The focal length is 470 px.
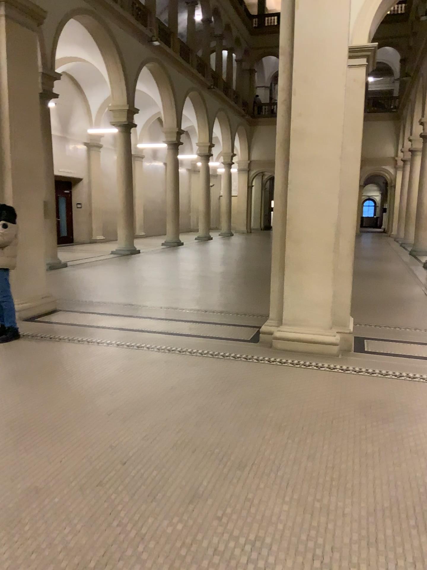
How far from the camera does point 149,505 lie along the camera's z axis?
8.10 feet

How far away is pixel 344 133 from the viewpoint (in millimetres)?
4887

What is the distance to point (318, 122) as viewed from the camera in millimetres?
4863

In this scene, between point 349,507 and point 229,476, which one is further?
point 229,476

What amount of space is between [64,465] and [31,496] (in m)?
0.32

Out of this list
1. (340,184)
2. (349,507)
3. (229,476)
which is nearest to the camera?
(349,507)

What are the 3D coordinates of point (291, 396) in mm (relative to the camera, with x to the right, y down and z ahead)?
(654, 976, 3924)

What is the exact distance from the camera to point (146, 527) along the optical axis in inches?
90.6

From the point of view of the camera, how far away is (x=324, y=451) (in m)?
3.04

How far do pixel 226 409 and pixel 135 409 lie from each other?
70 cm

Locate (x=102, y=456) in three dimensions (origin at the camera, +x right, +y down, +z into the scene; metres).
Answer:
(-0.69, 1.11, 2.94)

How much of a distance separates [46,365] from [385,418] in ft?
10.2

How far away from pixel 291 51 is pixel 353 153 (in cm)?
122

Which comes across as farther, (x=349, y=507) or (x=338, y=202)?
(x=338, y=202)

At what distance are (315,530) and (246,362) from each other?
2.53 metres

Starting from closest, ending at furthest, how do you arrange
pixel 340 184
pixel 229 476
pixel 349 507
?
pixel 349 507 → pixel 229 476 → pixel 340 184

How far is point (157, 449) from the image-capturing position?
3037 millimetres

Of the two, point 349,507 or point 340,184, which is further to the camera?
point 340,184

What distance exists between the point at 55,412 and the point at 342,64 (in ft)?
13.6

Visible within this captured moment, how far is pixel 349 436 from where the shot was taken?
325cm

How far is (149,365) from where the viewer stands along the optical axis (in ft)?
15.4

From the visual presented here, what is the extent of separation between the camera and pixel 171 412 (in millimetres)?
3600

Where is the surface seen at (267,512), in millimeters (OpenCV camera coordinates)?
(280, 1201, 2434)
